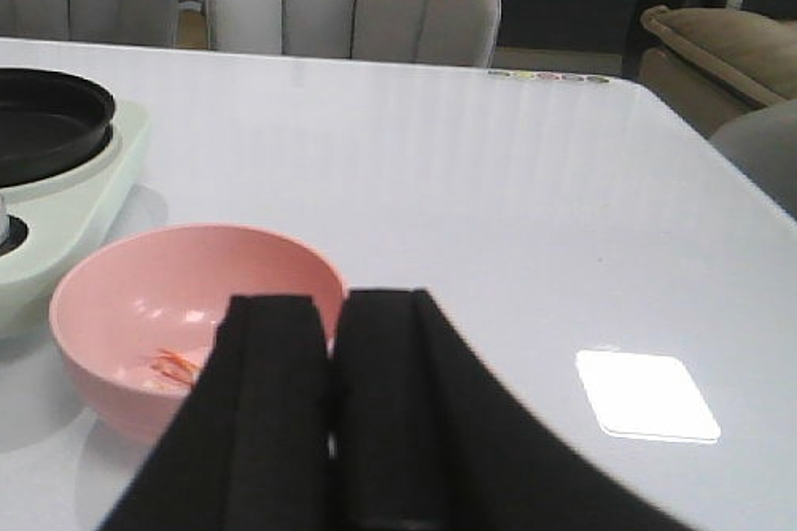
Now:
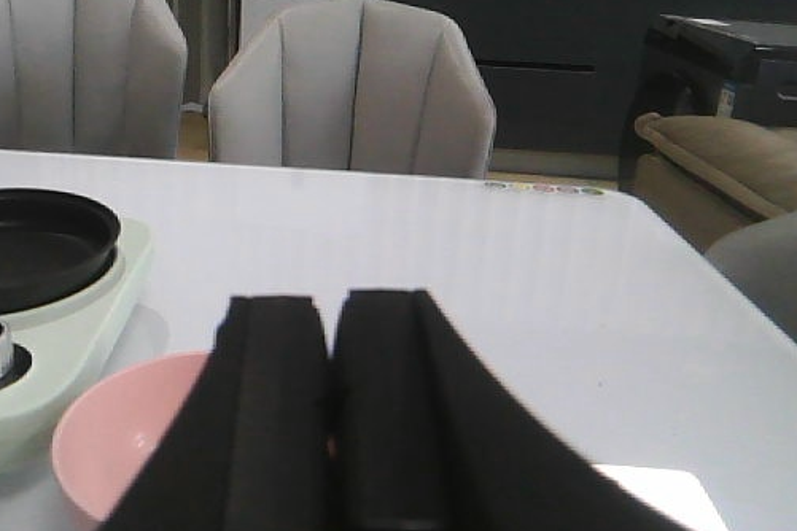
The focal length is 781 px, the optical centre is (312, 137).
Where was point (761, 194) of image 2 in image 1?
[766, 86]
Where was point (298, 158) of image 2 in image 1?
[298, 46]
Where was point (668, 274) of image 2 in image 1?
[672, 158]
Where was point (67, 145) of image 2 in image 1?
[63, 39]
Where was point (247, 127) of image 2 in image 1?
[246, 16]
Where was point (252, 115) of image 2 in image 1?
[250, 6]
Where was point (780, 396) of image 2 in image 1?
[779, 273]
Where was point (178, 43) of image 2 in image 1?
out of view
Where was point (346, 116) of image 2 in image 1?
[347, 8]
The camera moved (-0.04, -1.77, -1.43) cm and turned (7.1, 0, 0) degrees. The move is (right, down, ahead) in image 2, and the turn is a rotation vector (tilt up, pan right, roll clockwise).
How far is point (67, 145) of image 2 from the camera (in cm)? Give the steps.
Match in image 1: (63, 39)
Lens distortion: small
Without the rotation = (63, 39) rotated by (-7.1, 0, 0) degrees = (65, 136)
Shift in y = 136 - 145 = -9 px, too small to triangulate
Depth ≈ 180.5 cm
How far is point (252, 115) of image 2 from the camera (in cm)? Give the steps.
Match in image 1: (250, 6)
Lens distortion: small
Without the rotation = (250, 6) rotated by (-7.1, 0, 0) degrees = (251, 104)
Shift in y = 104 - 115 = -11 px
Pixels from centre = 104 - 137 = -33 px
Depth = (focal length · move down - pixels from centre · move ahead) / shift = (781 · (-1.77) - (-33) · (-1.43)) / (-11) = (-1382.37 - 47.19) / (-11) = -1429.56 / (-11) = 130.0 cm
